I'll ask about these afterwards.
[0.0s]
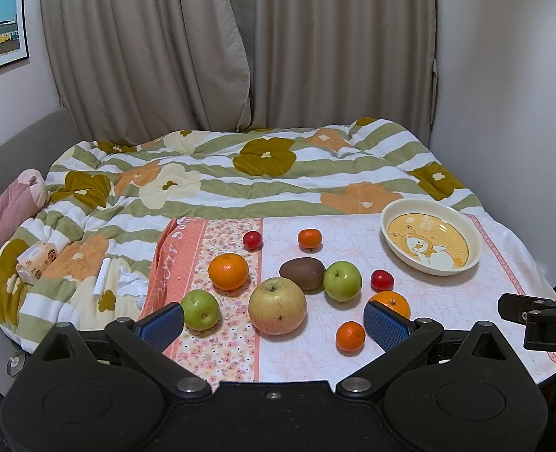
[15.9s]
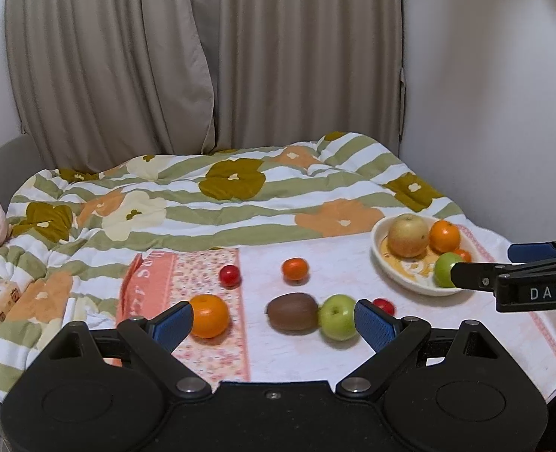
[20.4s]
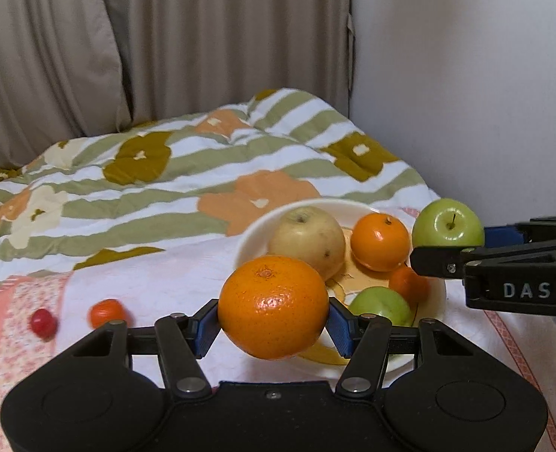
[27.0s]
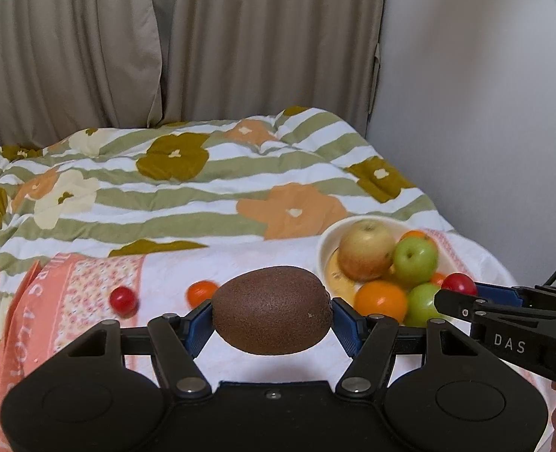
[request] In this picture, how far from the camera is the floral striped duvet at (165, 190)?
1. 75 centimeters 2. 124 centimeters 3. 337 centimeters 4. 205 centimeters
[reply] 1
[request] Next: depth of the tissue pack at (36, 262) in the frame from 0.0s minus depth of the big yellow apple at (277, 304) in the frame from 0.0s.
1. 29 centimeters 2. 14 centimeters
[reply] 1
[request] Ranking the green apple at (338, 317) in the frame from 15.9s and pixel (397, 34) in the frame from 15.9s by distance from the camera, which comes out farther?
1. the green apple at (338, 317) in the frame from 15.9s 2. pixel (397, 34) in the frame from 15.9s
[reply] 2
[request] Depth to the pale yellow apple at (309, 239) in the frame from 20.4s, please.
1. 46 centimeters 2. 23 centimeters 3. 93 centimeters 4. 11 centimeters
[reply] 2
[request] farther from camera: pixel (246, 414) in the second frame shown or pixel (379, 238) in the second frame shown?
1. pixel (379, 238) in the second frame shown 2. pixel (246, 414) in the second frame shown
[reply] 1
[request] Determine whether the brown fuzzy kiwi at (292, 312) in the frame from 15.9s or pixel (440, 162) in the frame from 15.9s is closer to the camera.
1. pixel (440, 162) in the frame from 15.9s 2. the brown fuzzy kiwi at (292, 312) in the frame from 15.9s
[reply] 2
